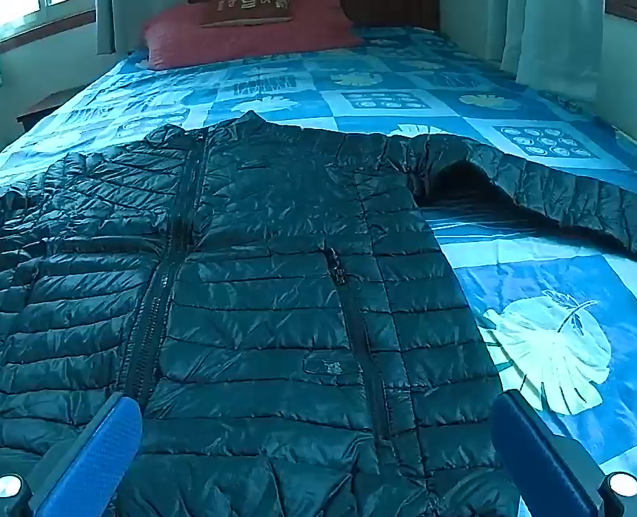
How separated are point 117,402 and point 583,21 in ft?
3.134

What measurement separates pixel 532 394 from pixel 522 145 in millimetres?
499

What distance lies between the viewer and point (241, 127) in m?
0.648

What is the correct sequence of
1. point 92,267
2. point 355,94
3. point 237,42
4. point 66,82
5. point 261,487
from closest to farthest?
point 261,487 < point 92,267 < point 355,94 < point 237,42 < point 66,82

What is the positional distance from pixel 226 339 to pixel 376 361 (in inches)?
4.24

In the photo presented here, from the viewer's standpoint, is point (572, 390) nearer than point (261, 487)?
No

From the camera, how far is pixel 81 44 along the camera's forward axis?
1652 millimetres

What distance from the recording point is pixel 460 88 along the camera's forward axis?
0.922 metres

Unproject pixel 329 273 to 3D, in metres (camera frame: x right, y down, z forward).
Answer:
(0.009, 0.013, 0.362)

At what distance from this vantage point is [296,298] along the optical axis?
33.4 cm

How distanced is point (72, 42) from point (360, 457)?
223.4 centimetres

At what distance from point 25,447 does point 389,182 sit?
17.61 inches

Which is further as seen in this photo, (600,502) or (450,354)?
(450,354)

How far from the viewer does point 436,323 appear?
1.034ft

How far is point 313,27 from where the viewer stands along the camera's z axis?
55.72 inches

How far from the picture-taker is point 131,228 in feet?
1.381

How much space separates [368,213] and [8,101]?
2.307 metres

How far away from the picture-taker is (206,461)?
197 mm

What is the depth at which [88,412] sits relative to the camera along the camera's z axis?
0.734 ft

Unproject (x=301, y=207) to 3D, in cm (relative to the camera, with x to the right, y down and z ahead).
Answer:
(-1.8, -5.5, 45.4)

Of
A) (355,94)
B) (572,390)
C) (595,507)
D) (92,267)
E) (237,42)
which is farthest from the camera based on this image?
(237,42)

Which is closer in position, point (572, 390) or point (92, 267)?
point (572, 390)

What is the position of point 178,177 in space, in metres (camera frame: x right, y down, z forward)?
(-0.184, -0.108, 0.532)
